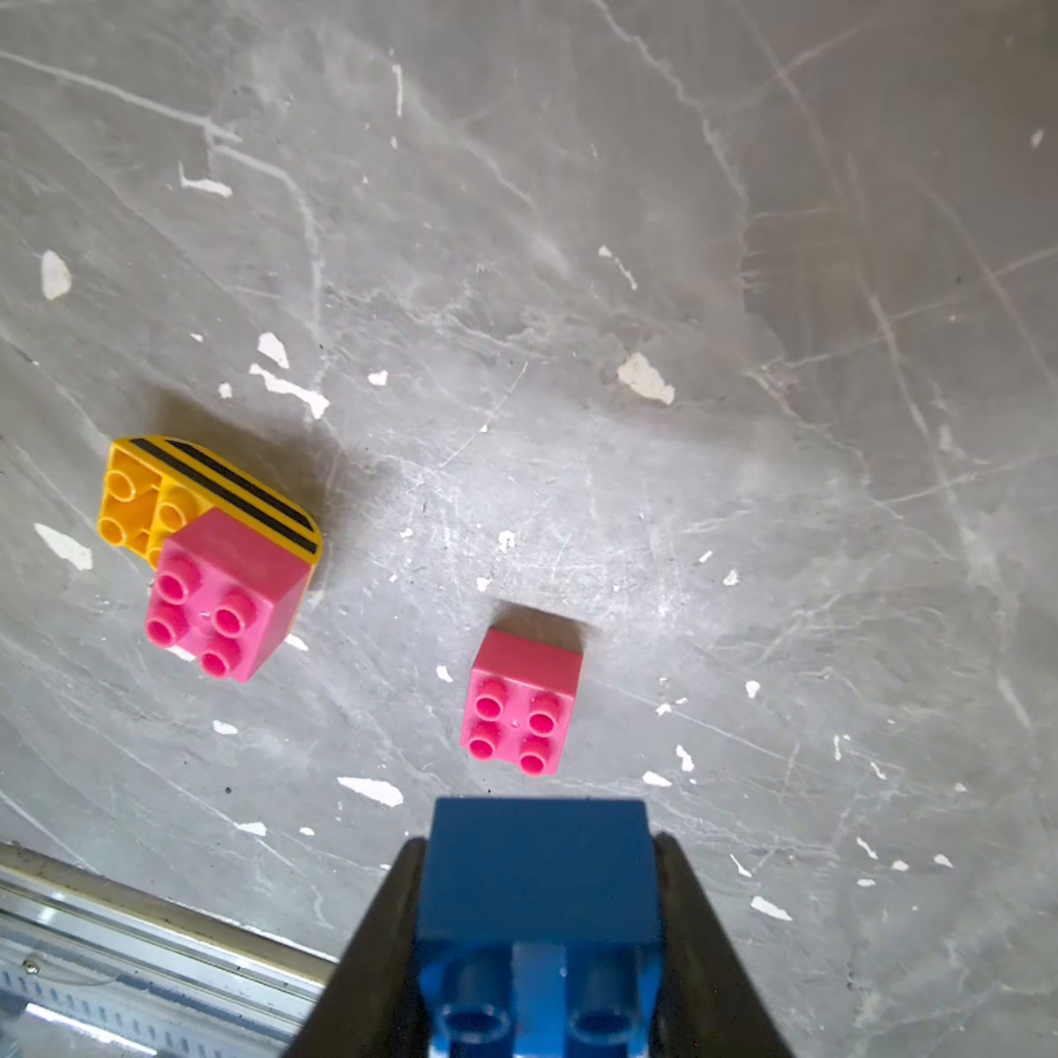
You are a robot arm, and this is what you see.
A robot must accept the correct claim about distance to the camera. Which does it accept: the pink square brick at [524, 681] is nearer or the blue square lego brick at [541, 868] is nearer?
a: the pink square brick is nearer b: the blue square lego brick is nearer
b
Moving straight at a fixed speed, which of the blue square lego brick at [541, 868] or the pink square brick at [524, 681] would take the camera more seconds to touch?
a: the blue square lego brick b: the pink square brick
b
